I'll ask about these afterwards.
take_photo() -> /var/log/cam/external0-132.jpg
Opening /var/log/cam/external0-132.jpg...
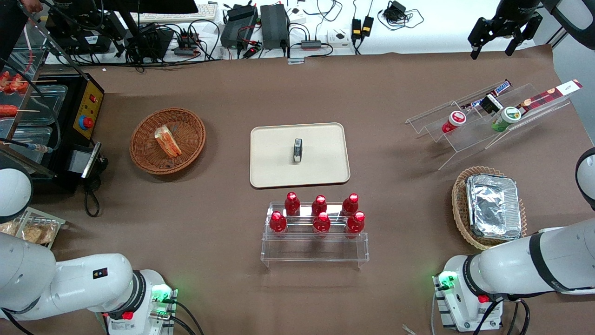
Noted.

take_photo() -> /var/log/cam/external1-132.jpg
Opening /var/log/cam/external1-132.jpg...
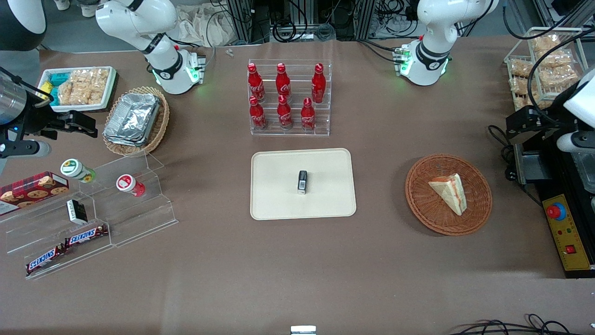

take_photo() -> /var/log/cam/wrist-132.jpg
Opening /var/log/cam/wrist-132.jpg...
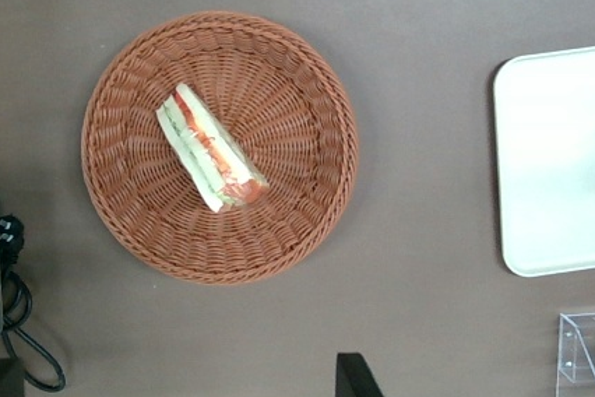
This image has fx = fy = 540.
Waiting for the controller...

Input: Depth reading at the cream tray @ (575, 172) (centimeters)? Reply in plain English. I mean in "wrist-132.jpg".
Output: The cream tray @ (575, 172) is at a depth of 63.5 centimetres.
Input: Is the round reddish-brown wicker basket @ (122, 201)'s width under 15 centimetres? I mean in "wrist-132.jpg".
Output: no
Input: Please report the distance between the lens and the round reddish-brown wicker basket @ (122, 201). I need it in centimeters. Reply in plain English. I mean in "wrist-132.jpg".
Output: The distance between the lens and the round reddish-brown wicker basket @ (122, 201) is 60.5 centimetres.
